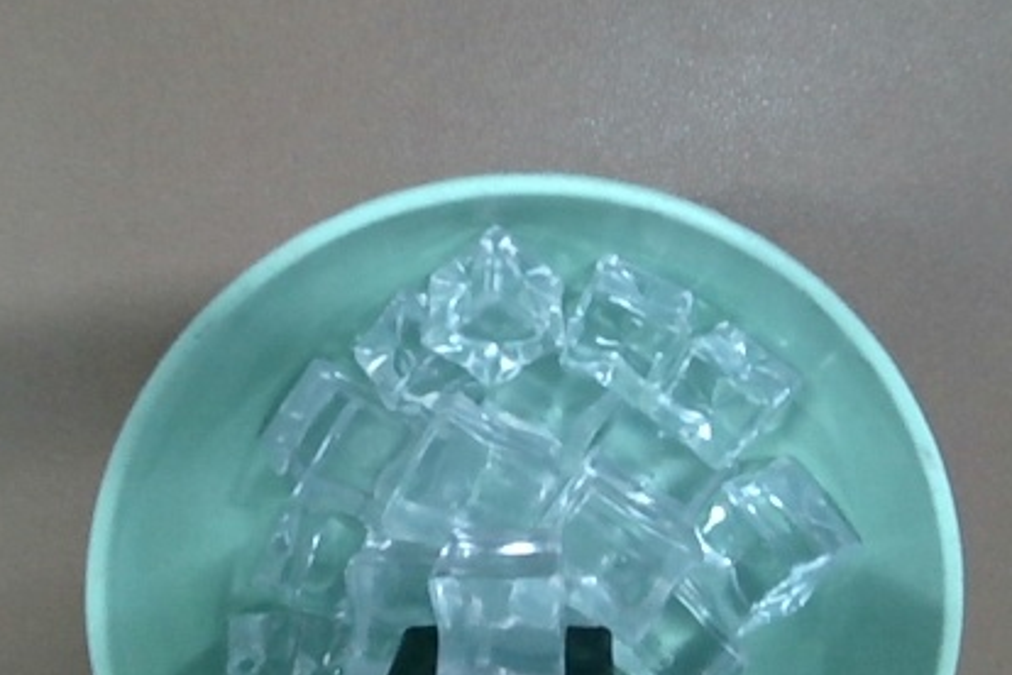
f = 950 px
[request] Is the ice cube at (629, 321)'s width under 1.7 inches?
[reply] Yes.
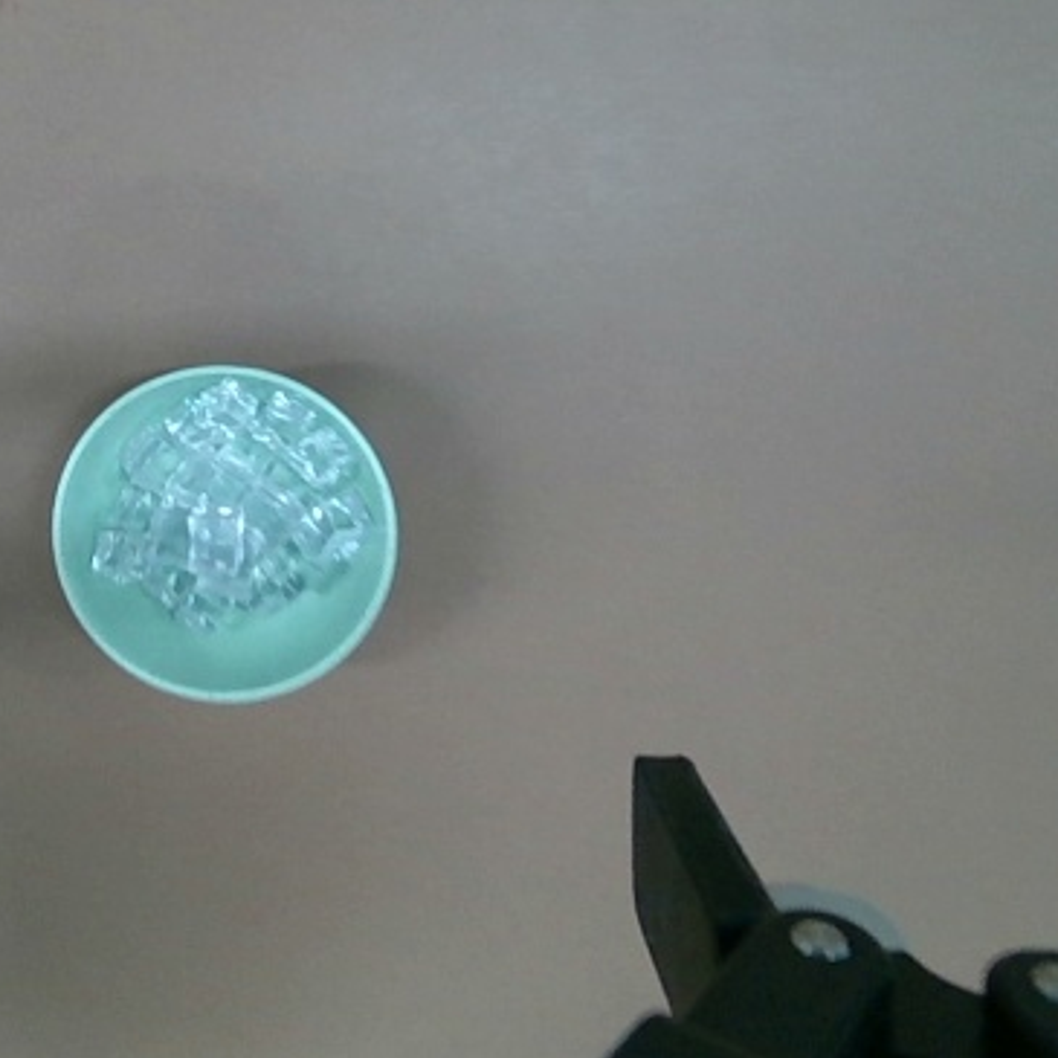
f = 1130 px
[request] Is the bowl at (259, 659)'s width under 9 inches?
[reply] Yes.
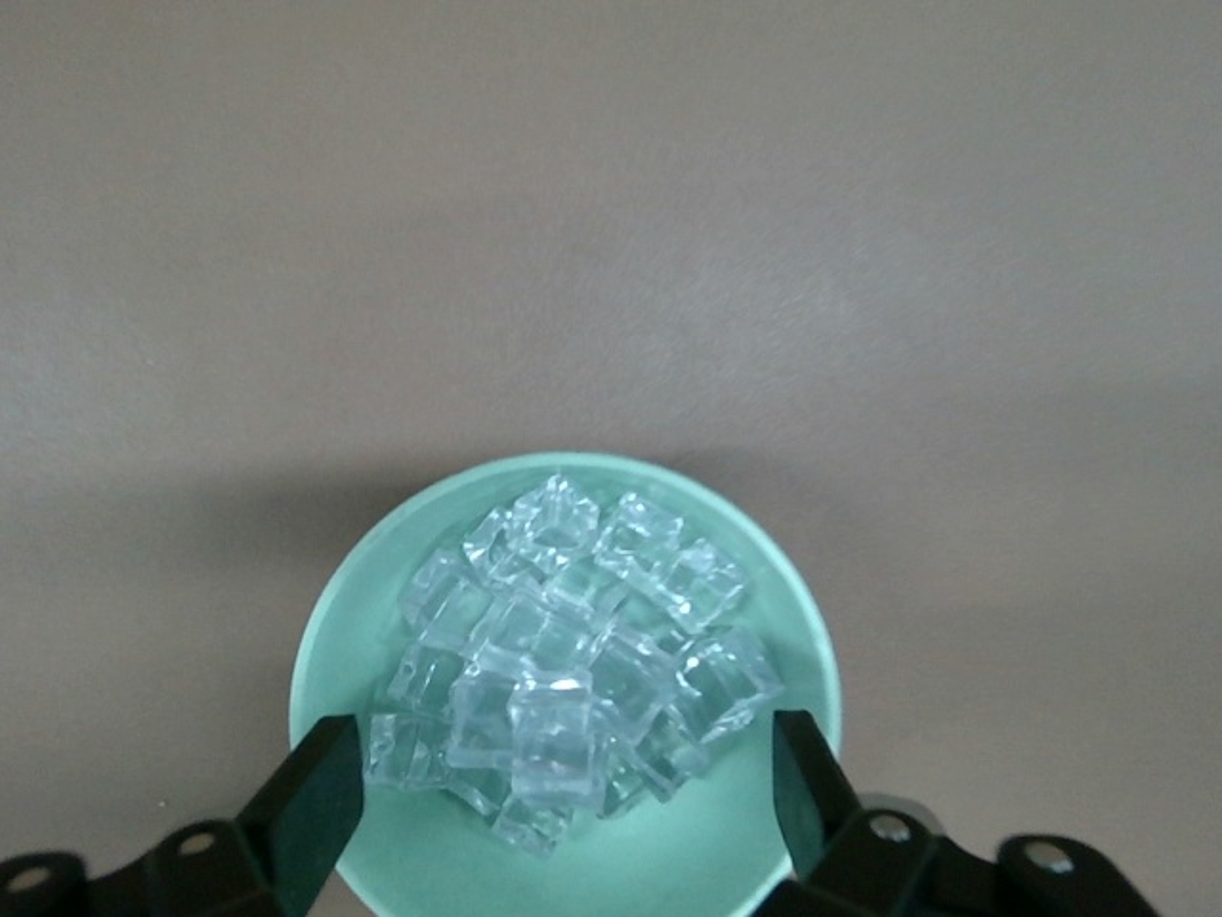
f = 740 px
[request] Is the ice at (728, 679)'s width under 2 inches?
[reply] Yes.
